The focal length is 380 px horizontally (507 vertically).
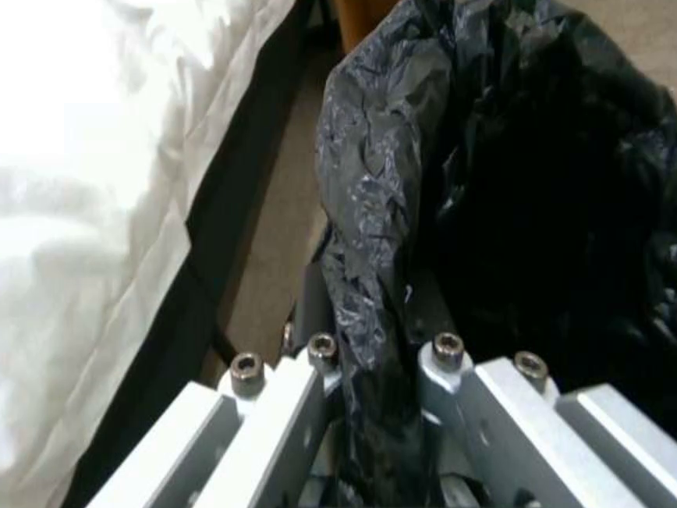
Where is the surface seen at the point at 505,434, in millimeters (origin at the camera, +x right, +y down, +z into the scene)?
(33, 27, 77)

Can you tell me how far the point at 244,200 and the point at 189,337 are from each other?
0.212m

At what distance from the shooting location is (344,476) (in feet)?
0.316

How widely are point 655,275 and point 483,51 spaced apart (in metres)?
0.130

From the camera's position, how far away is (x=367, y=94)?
129 mm

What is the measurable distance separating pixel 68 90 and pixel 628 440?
35.7 cm

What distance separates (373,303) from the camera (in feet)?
0.324

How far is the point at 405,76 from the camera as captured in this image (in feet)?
0.414

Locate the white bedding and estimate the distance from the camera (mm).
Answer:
(69, 213), 265 mm

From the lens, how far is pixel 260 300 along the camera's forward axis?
2.580 feet

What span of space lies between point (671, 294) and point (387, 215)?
16.7cm

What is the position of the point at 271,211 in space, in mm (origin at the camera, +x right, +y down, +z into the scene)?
(-166, -78, 928)

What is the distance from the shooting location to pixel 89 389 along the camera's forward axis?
11.15 inches

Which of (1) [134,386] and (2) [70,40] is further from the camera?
(1) [134,386]

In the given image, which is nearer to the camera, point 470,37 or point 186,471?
point 186,471

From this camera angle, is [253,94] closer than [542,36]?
No

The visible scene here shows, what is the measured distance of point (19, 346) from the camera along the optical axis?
227 mm

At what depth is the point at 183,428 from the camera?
77 millimetres
